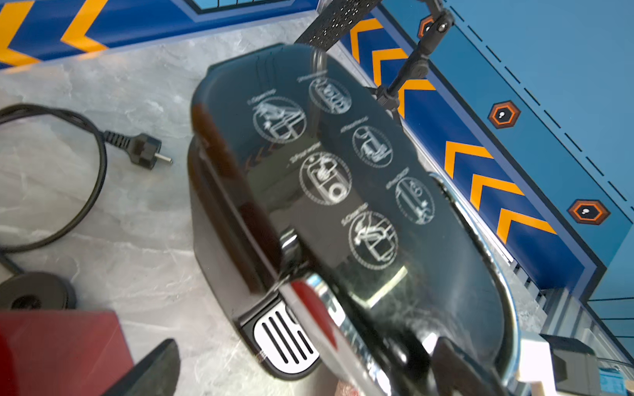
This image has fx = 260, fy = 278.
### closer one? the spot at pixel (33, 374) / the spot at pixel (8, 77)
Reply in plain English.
Between the spot at pixel (33, 374) and the spot at pixel (8, 77), the one closer to the camera is the spot at pixel (33, 374).

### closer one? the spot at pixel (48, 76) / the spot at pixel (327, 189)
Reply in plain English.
Between the spot at pixel (48, 76) and the spot at pixel (327, 189), the one closer to the camera is the spot at pixel (327, 189).

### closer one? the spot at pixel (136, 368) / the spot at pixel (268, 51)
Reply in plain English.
Between the spot at pixel (136, 368) and the spot at pixel (268, 51), the one closer to the camera is the spot at pixel (136, 368).

